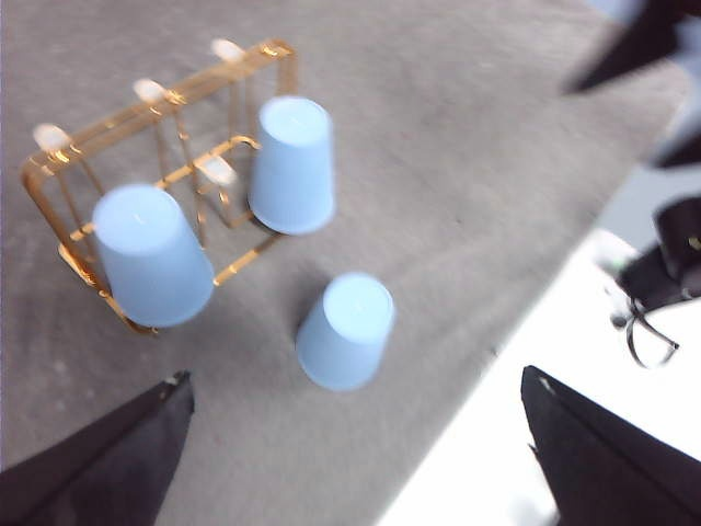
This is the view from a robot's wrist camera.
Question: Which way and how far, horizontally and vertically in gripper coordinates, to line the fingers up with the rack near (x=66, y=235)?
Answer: Left by 22.7 cm, down by 4.4 cm

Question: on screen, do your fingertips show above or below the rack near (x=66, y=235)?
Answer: Below

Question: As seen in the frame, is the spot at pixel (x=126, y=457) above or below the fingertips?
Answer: Below

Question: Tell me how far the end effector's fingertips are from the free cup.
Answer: 24.1 cm

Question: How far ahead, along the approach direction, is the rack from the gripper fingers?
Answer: 26.4 cm

